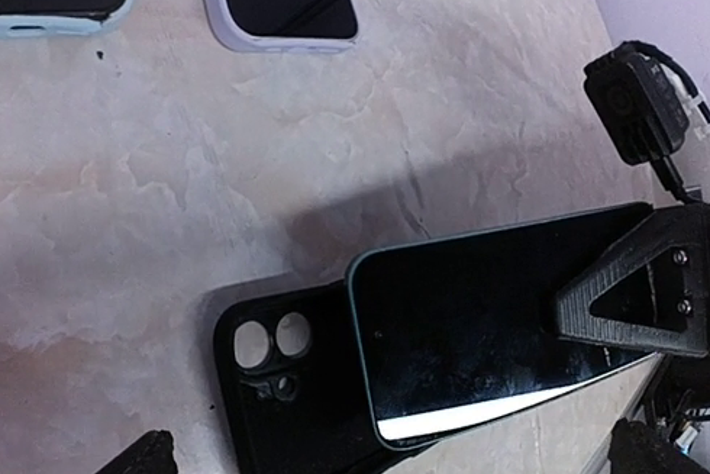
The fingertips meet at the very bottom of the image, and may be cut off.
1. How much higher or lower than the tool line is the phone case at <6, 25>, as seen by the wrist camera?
up 0.085 meters
